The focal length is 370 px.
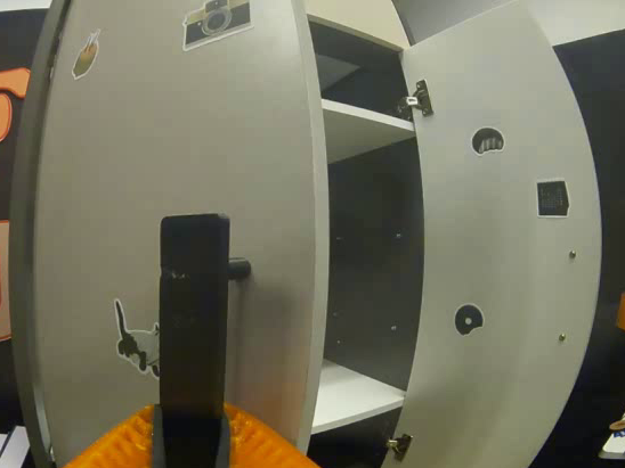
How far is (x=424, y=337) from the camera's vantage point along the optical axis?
40.7 centimetres

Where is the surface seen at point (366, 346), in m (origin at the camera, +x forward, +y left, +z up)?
(0.494, -0.085, -0.176)

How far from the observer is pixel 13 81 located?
425 mm

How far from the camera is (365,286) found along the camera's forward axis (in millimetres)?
509

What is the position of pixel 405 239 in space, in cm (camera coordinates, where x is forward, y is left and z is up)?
(45.3, -11.9, -0.8)

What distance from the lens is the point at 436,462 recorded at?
338 millimetres

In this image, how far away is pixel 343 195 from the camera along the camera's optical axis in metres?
0.555

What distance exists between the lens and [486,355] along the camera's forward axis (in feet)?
1.083

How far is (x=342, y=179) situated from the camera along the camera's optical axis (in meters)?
0.560

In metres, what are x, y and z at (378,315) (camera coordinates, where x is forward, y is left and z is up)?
(0.483, -0.094, -0.123)

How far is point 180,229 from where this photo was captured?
0.116 m

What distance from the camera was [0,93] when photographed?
0.414 metres
